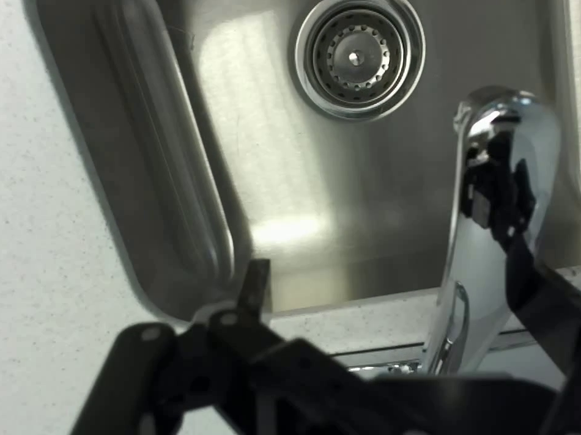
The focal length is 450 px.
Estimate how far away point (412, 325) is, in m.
0.31
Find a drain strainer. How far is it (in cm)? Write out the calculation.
Pixel: (361, 41)
Edges: (295, 56), (423, 56)
Span in the image = 423 − 295 = 128 px
Actual span ≈ 11.6 cm
Depth = focal length × actual span / span in the image = 450 × 11.6 / 128 = 40.8 cm
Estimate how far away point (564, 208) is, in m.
0.40
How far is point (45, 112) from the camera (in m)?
0.29
